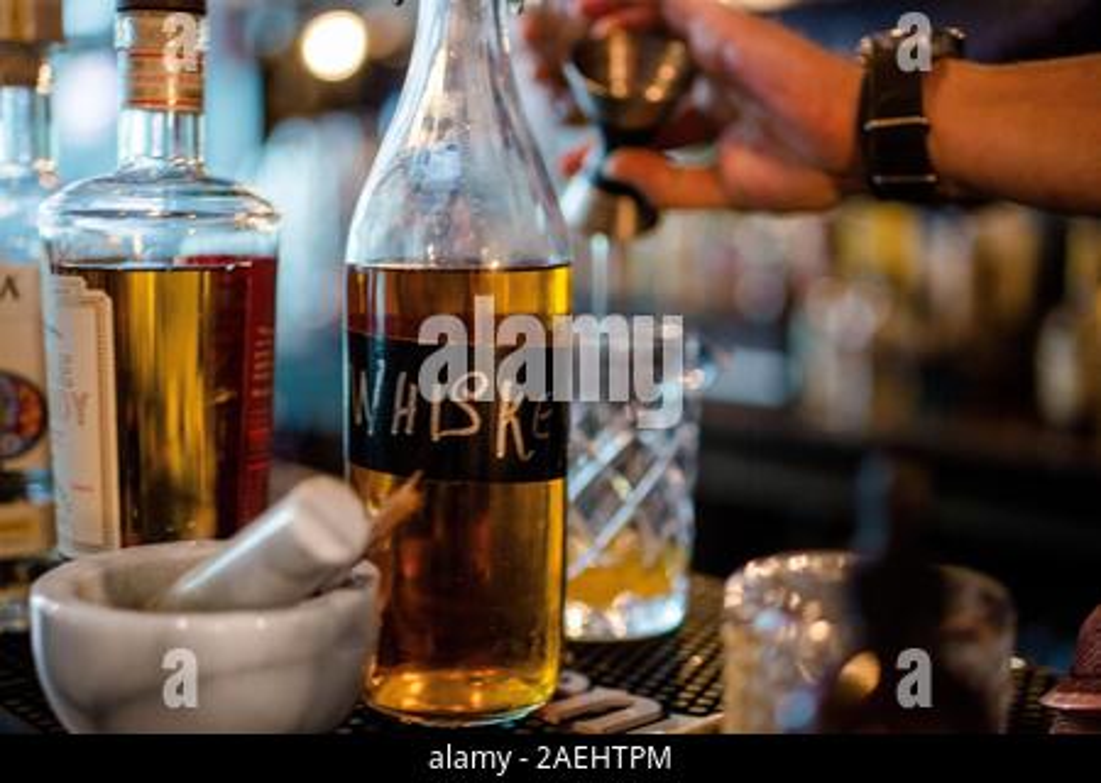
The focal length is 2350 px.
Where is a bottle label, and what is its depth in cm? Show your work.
Location: (81, 417)
Endpoints: (77, 277), (89, 551)
Size in pixels = sqrt((89 - 77)**2 + (551 - 277)**2) = 274 px
True size ~ 10.7 cm
Distance = focal length * true size / size in pixels = 2350 * 10.7 / 274 = 91.8 cm
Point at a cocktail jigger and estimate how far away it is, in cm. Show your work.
Location: (622, 118)
Endpoints: (600, 233), (637, 33)
Size in pixels = sqrt((637 - 600)**2 + (233 - 33)**2) = 203 px
True size ~ 9.8 cm
Distance = focal length * true size / size in pixels = 2350 * 9.8 / 203 = 113.4 cm
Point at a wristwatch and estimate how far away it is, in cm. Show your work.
Location: (901, 111)
Endpoints: (894, 199), (906, 33)
Size in pixels = sqrt((906 - 894)**2 + (199 - 33)**2) = 166 px
True size ~ 8.0 cm
Distance = focal length * true size / size in pixels = 2350 * 8.0 / 166 = 113.3 cm
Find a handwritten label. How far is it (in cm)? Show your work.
Location: (446, 422)
Endpoints: (348, 390), (563, 458)
Size in pixels = sqrt((563 - 348)**2 + (458 - 390)**2) = 225 px
True size ~ 8.5 cm
Distance = focal length * true size / size in pixels = 2350 * 8.5 / 225 = 88.8 cm
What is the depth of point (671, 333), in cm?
104.0
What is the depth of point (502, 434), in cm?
88.2
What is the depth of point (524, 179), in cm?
94.9
